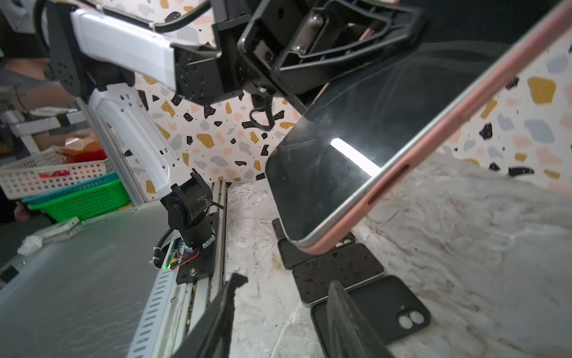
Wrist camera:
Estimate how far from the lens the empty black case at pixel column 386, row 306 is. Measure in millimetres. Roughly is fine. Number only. 286
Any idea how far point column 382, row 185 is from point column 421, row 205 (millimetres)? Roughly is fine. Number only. 470
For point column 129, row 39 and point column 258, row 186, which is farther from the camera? point column 258, row 186
